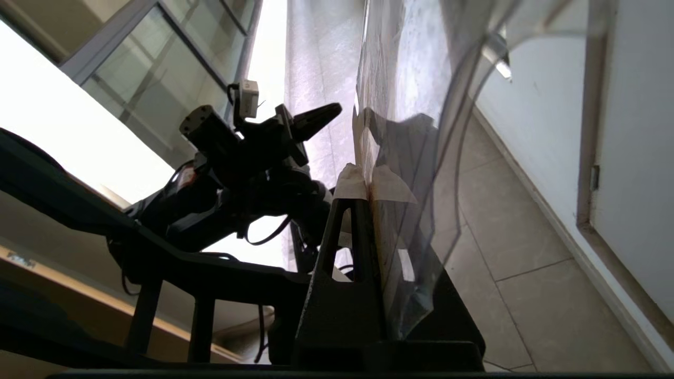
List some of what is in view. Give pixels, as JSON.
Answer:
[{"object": "sleeve", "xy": [405, 106]}]

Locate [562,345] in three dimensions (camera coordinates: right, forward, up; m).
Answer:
(0.760, 1.139, -0.527)

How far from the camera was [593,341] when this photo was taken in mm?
1100

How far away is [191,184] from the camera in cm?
43.7

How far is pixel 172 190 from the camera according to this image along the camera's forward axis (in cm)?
45.3

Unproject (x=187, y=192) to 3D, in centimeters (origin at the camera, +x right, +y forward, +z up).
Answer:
(-19.5, 44.1, -0.4)

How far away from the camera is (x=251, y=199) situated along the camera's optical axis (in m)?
0.442

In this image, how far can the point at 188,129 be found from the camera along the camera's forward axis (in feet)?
1.322

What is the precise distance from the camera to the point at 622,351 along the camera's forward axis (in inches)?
41.58

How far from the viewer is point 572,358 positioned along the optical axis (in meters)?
1.104

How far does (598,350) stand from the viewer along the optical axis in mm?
1083

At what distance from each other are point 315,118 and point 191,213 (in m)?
0.213
